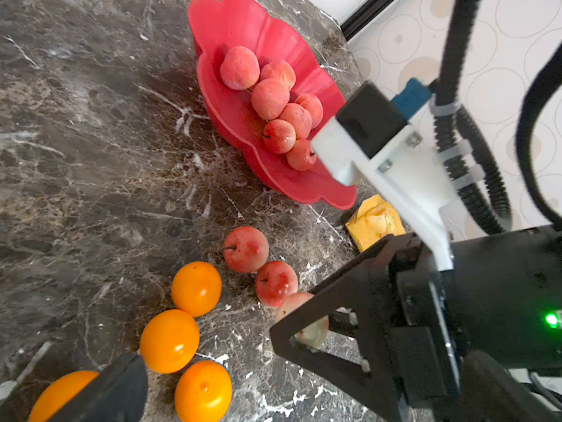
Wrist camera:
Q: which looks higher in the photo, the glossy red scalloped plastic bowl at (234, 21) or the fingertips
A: the glossy red scalloped plastic bowl at (234, 21)
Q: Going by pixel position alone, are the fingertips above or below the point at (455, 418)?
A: above
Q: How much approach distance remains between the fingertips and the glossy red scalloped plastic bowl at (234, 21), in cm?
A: 33.9
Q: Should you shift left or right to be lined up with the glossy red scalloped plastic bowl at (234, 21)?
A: left
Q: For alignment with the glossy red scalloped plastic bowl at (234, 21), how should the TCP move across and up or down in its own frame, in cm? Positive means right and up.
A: -7.5, 8.0
